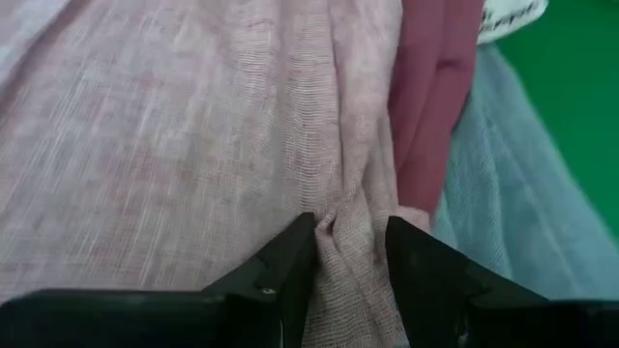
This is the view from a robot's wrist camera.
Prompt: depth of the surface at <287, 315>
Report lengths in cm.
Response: 6.4 centimetres, roughly.

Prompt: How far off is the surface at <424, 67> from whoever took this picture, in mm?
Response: Maybe 144 millimetres.

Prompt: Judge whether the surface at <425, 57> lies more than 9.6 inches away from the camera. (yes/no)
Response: no

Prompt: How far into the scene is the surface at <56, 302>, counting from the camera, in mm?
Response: Approximately 35 millimetres.

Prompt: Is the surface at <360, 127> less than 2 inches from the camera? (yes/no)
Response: no

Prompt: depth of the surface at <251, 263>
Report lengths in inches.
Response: 2.8 inches, roughly.

